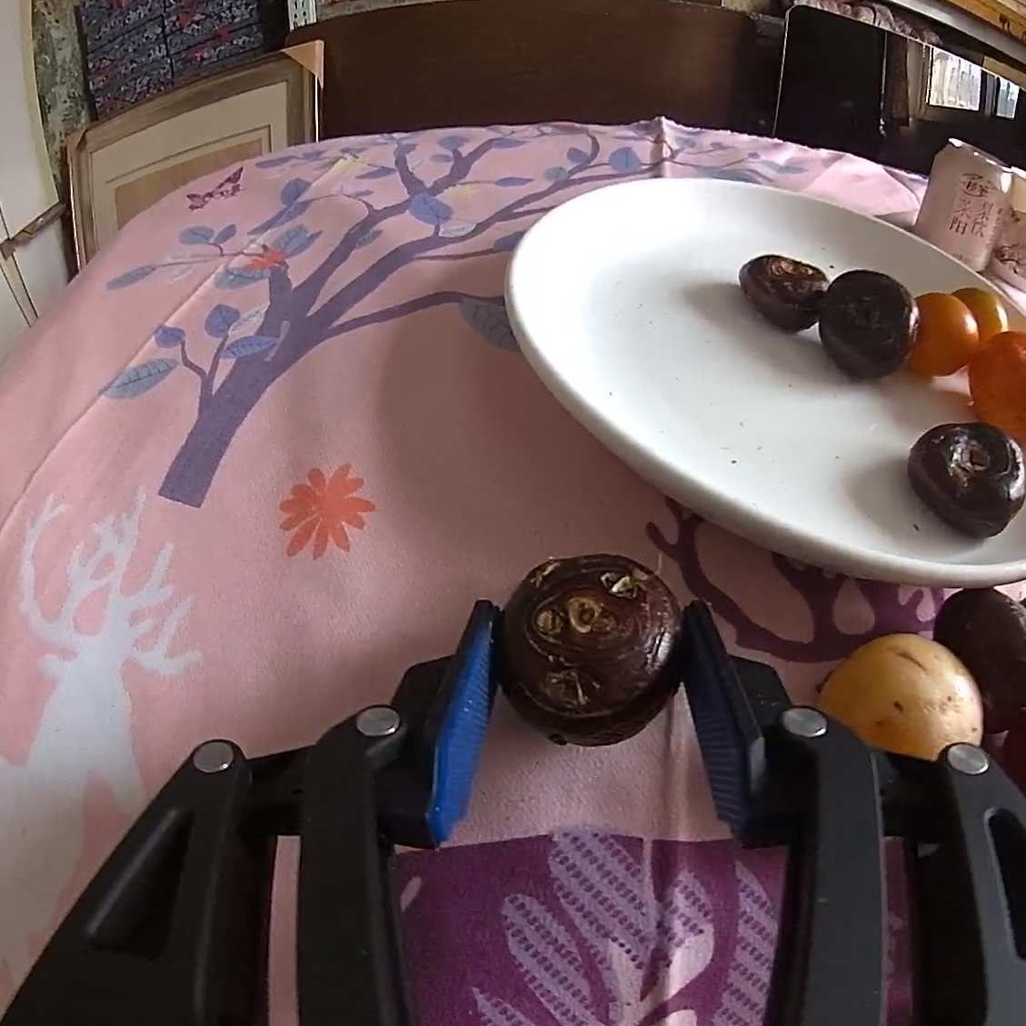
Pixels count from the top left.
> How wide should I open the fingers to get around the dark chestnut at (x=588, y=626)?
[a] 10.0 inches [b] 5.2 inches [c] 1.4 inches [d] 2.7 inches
[c] 1.4 inches
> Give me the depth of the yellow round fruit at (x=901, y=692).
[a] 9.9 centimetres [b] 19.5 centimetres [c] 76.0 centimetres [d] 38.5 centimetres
[a] 9.9 centimetres
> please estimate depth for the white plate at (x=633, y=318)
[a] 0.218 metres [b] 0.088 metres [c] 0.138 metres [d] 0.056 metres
[a] 0.218 metres
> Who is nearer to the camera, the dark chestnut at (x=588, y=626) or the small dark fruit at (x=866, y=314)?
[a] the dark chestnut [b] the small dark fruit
[a] the dark chestnut
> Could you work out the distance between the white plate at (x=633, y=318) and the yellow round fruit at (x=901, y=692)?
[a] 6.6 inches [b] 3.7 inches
[a] 6.6 inches
